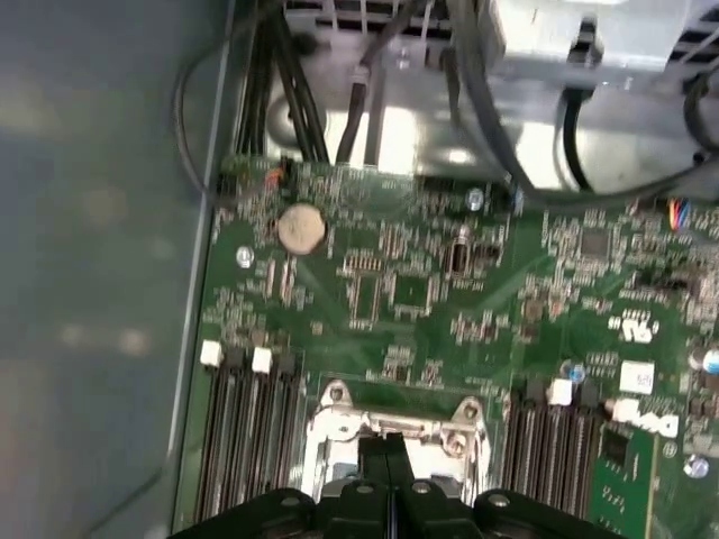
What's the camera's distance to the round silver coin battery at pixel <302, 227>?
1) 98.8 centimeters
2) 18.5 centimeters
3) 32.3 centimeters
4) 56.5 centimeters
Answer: 2
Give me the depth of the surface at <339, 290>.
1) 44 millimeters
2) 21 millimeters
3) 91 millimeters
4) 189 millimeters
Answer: 4
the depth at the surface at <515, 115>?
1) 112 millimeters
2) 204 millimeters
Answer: 2
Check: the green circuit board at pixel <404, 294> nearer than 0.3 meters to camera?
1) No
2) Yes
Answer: 2
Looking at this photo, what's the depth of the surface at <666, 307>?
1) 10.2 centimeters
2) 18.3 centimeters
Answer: 2
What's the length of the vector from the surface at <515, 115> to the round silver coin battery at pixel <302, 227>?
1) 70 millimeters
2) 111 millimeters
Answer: 2
